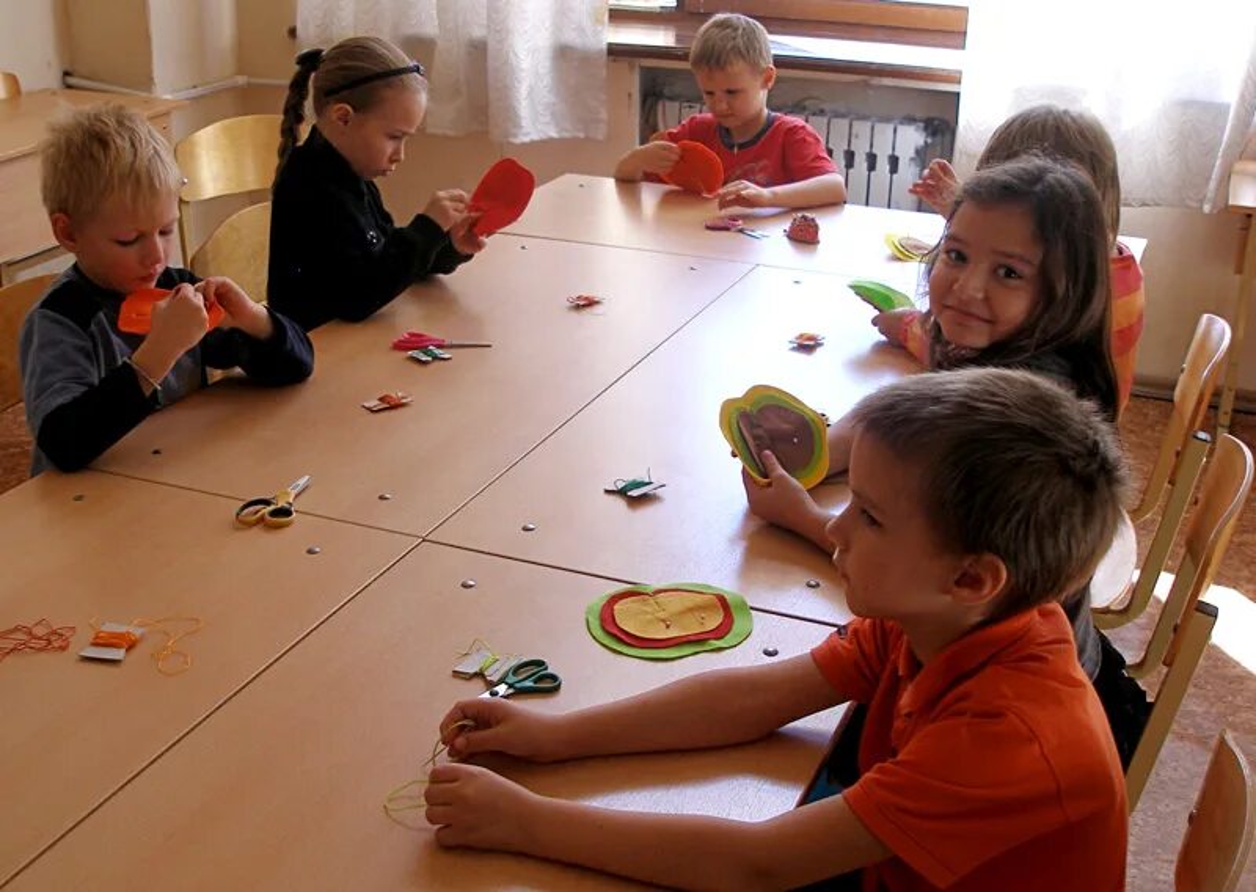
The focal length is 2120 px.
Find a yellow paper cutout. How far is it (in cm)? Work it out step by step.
Location: (669, 614)
Edge pixels: (616, 617), (722, 611)
Span in pixels = √((722 − 616)² + (617 − 611)²) = 106 px
Actual span ≈ 12.1 cm
Depth = focal length × actual span ÷ span in pixels = 2120 × 12.1 ÷ 106 = 242.0 cm
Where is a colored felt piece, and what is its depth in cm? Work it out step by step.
Location: (672, 646)
Edge pixels: (587, 625), (752, 621)
Span in pixels = √((752 − 587)² + (625 − 621)²) = 165 px
Actual span ≈ 18.4 cm
Depth = focal length × actual span ÷ span in pixels = 2120 × 18.4 ÷ 165 = 236.4 cm
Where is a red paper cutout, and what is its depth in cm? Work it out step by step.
Location: (661, 641)
Edge pixels: (598, 617), (732, 622)
Span in pixels = √((732 − 598)² + (622 − 617)²) = 134 px
Actual span ≈ 14.9 cm
Depth = focal length × actual span ÷ span in pixels = 2120 × 14.9 ÷ 134 = 235.7 cm
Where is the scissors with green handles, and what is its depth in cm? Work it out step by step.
Location: (526, 680)
Edge pixels: (481, 694), (556, 674)
Span in pixels = √((556 − 481)² + (694 − 674)²) = 78 px
Actual span ≈ 8.3 cm
Depth = focal length × actual span ÷ span in pixels = 2120 × 8.3 ÷ 78 = 225.6 cm
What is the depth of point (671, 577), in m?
2.47
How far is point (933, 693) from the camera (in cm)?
205.6
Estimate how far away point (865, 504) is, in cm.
206.9
